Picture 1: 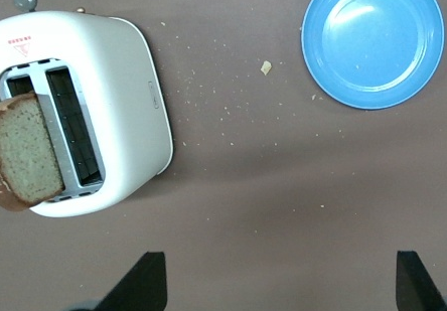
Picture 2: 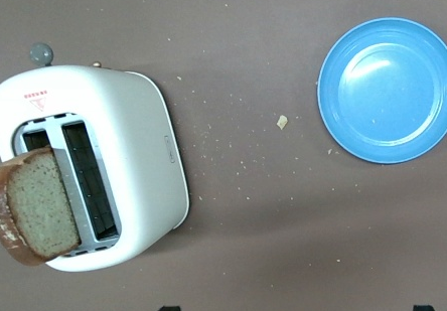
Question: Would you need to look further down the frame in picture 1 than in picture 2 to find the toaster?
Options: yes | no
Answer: no

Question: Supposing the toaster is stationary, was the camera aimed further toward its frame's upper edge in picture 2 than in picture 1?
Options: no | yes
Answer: yes

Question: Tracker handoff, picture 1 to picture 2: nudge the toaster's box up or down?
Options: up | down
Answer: down

